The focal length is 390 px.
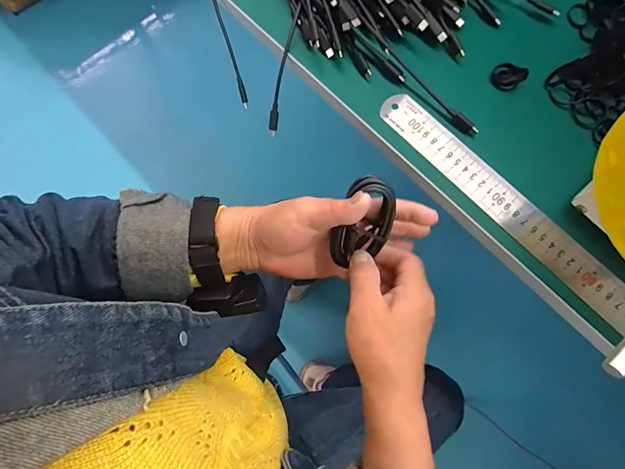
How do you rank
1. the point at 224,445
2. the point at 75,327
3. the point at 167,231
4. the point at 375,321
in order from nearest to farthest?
the point at 75,327, the point at 224,445, the point at 375,321, the point at 167,231

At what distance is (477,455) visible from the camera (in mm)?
1230

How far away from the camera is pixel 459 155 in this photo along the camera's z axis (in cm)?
36.6

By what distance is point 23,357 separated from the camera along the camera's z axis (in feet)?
0.450

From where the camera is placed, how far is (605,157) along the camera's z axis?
9.15 inches

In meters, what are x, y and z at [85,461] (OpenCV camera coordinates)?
(-0.093, 0.093, 0.157)

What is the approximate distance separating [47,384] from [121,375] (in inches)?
1.16

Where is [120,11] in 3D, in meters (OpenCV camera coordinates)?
(-0.782, -0.907, 1.569)

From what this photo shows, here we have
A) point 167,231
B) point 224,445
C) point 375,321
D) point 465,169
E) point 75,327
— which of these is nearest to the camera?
point 75,327

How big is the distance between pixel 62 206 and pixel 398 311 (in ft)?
0.851

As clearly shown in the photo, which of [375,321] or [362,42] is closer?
[375,321]

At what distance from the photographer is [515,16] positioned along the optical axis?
414 millimetres

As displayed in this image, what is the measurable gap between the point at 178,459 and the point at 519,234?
0.315 metres

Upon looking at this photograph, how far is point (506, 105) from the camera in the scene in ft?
1.285

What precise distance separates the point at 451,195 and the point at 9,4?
178.0cm

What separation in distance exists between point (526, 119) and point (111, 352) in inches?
16.12

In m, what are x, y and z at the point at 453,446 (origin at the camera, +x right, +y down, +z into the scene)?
(0.473, 0.712, 1.295)

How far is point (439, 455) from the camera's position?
4.243 ft

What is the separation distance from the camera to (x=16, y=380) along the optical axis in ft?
0.438

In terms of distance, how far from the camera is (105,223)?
29.0 cm

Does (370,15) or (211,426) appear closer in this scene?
(211,426)

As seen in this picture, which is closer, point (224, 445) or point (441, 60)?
point (224, 445)

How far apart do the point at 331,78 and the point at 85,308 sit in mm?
322
